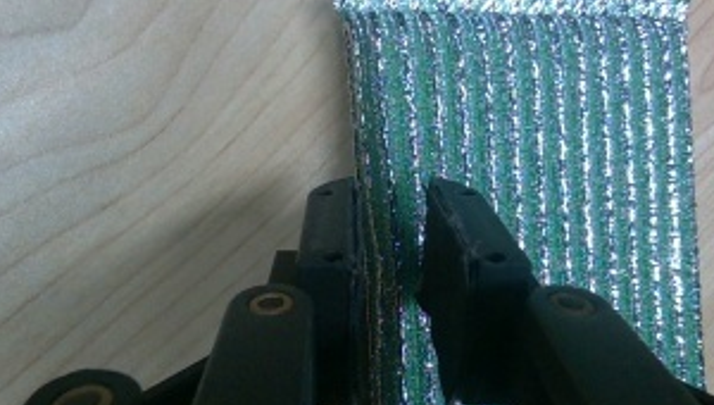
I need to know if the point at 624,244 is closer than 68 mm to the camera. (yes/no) No
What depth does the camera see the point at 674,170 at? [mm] 133 mm
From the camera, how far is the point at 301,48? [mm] 124 mm
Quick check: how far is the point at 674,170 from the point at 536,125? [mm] 43 mm
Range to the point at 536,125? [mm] 120 mm
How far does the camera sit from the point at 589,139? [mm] 125 mm
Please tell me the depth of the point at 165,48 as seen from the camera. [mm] 116 mm
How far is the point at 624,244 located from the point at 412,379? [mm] 65 mm
